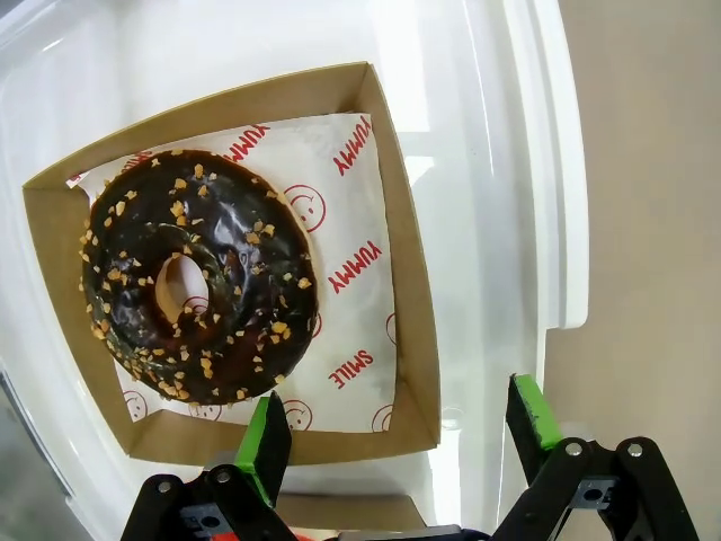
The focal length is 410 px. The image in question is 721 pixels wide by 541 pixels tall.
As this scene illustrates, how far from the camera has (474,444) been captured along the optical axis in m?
0.17

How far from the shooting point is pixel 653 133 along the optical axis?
13.1 cm

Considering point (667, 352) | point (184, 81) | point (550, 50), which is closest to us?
point (550, 50)

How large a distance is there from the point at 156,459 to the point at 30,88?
0.18 m

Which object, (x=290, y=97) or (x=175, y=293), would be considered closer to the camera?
(x=290, y=97)

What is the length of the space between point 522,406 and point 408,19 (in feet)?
0.44

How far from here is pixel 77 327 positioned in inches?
5.55

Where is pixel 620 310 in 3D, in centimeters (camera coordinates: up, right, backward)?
(-1.5, 11.5, -15.5)

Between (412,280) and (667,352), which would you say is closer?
(412,280)

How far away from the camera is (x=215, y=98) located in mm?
109

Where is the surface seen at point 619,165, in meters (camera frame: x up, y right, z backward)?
(0.045, 0.104, -0.137)

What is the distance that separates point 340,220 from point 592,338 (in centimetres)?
12.1

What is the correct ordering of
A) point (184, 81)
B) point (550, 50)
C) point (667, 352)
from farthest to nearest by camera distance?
1. point (667, 352)
2. point (184, 81)
3. point (550, 50)

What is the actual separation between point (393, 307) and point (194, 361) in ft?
0.25

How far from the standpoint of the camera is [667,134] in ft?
0.43

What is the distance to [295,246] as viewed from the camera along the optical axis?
125mm

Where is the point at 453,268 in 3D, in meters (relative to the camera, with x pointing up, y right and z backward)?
(0.003, 0.035, -0.150)

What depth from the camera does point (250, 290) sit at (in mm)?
121

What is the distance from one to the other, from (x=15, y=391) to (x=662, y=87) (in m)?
0.38

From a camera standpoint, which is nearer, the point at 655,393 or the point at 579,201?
the point at 579,201

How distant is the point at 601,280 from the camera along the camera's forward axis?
0.15 meters

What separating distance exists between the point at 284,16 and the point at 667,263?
188 mm

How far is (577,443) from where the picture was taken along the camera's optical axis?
0.303ft
